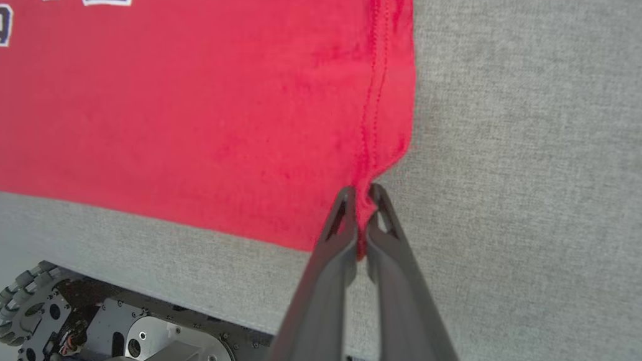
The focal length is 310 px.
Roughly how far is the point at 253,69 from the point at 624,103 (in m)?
0.15

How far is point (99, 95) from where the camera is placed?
0.525 ft

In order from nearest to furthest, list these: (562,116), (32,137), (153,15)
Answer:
(562,116), (153,15), (32,137)

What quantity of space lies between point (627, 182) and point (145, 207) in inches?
8.71

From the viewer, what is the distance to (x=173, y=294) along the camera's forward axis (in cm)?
17.6

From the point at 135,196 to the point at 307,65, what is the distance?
113mm

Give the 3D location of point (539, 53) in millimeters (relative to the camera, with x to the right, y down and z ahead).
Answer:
(88, -52, 113)

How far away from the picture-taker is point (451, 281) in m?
0.13

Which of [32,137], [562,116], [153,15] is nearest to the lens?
[562,116]

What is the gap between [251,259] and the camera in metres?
0.16

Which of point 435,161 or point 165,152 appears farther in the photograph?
point 165,152

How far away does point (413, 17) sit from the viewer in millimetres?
125

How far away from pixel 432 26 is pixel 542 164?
0.07 metres

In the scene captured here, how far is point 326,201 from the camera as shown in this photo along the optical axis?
0.13 meters

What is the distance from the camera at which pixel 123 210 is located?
174mm

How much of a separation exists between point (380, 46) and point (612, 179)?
4.23 inches

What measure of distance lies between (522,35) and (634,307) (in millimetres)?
121

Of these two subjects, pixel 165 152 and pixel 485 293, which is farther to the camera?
pixel 165 152

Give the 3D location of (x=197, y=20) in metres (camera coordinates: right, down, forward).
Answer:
(-0.057, -0.074, 0.143)

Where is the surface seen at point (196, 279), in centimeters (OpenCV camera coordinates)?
(-6.5, 5.2, 16.9)

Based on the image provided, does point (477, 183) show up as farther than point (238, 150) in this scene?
No

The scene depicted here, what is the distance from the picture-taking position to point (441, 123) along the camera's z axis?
0.409 feet

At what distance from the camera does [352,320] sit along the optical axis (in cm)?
14.6
